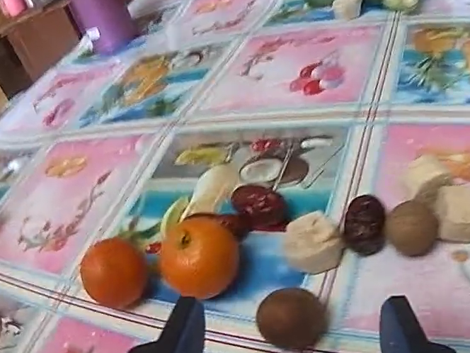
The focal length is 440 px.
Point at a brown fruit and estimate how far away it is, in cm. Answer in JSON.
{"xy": [288, 319], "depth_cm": 14.8}
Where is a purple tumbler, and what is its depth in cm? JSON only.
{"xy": [100, 8], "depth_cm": 46.1}
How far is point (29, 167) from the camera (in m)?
0.34
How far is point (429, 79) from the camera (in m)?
0.26
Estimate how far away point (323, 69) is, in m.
0.31
